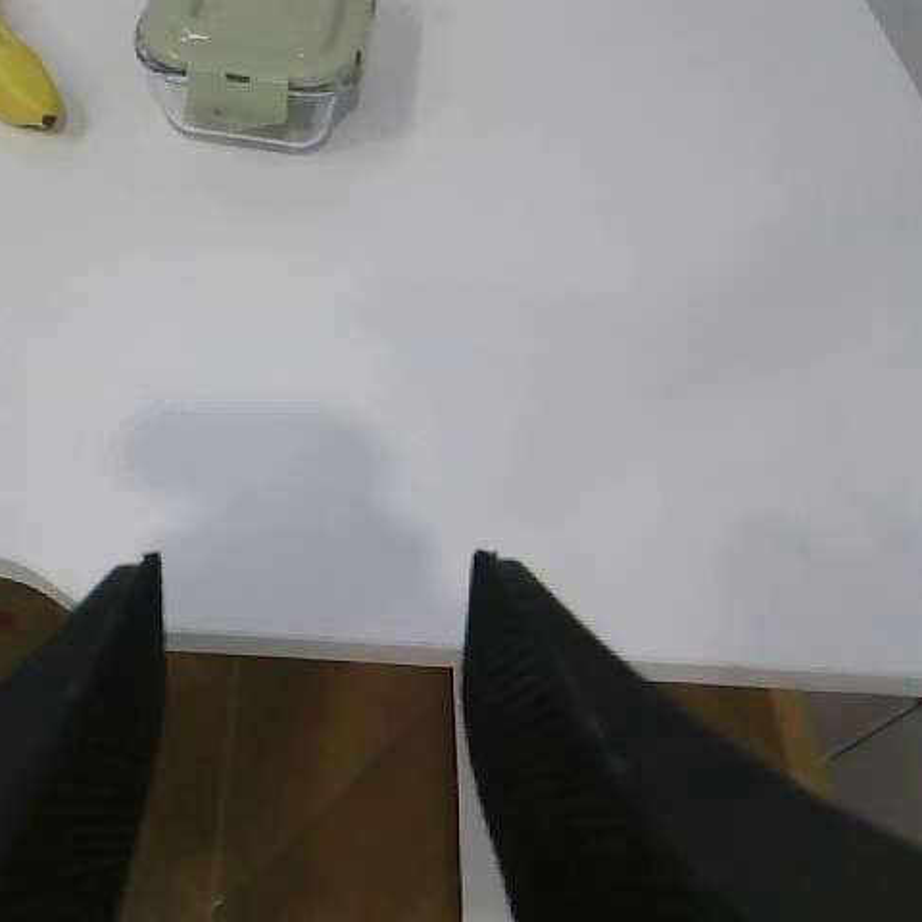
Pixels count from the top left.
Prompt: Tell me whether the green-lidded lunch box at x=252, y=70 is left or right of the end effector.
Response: Left

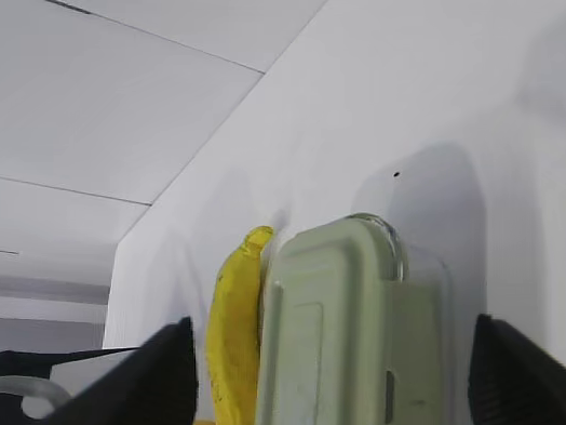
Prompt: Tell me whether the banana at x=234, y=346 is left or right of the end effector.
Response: Left

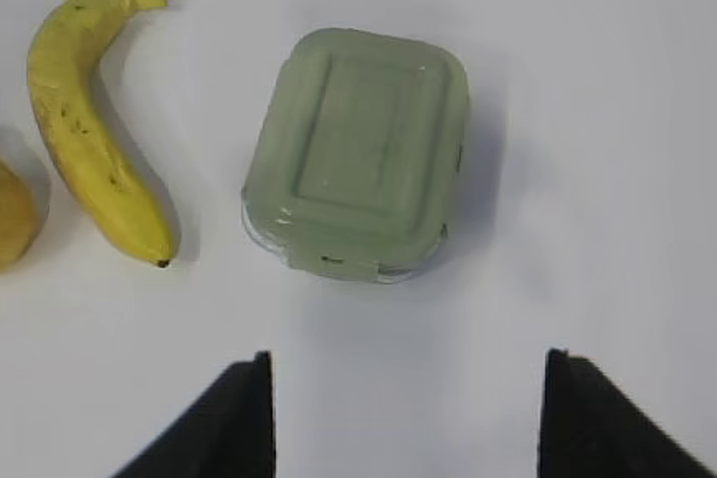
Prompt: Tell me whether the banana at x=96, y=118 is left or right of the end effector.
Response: Left

